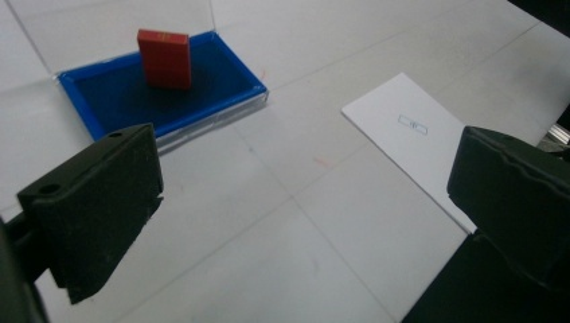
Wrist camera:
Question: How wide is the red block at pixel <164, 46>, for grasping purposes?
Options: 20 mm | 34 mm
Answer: 34 mm

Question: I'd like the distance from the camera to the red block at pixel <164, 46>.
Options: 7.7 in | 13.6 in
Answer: 7.7 in

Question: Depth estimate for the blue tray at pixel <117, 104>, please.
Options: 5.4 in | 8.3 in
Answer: 8.3 in

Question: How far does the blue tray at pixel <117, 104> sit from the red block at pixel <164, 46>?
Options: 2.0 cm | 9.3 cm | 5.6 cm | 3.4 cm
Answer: 5.6 cm

